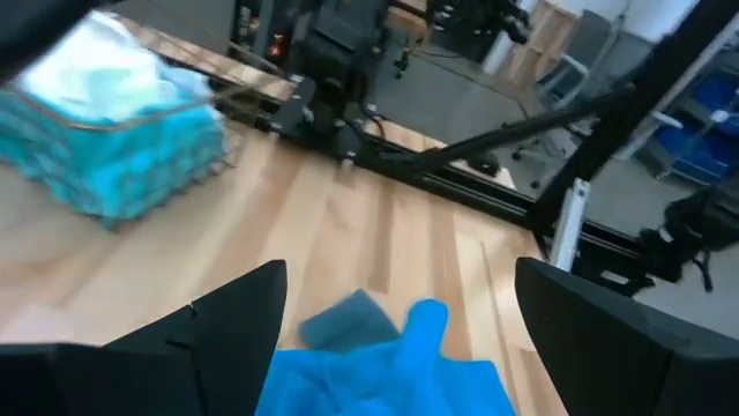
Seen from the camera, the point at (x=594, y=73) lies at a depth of 2.83 m.
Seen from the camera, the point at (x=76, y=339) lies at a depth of 0.25 m.
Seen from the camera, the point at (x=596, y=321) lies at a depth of 0.07 m.
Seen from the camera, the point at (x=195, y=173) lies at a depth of 0.37 m.
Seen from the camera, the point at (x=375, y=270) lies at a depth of 0.41 m.
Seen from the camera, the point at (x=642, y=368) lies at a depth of 0.06 m.
